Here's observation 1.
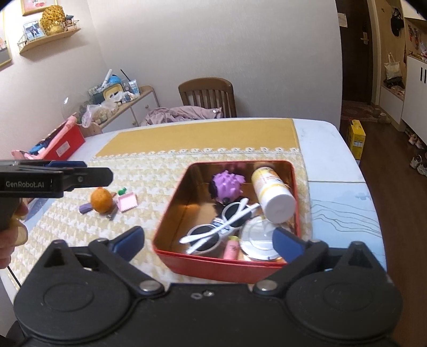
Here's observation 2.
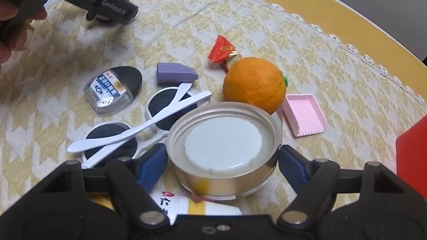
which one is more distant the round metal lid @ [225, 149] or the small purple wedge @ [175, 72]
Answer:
the small purple wedge
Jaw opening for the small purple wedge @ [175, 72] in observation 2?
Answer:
Around 1.9 cm across.
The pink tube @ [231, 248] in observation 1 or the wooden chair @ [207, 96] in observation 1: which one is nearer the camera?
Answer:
The pink tube, it seems.
